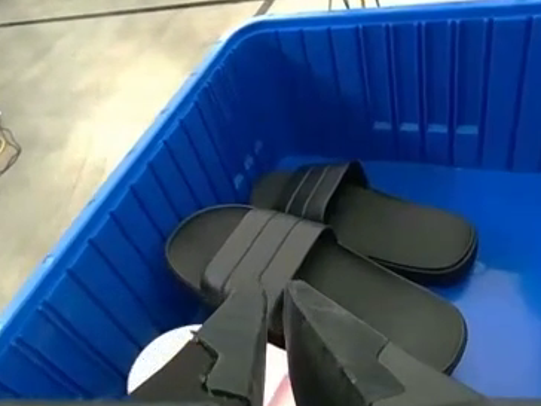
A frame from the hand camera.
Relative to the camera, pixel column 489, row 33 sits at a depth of 0.474 m.
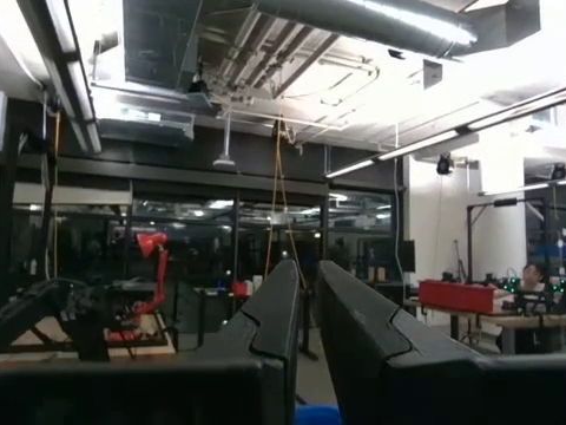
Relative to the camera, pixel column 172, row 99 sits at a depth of 3.463 m.
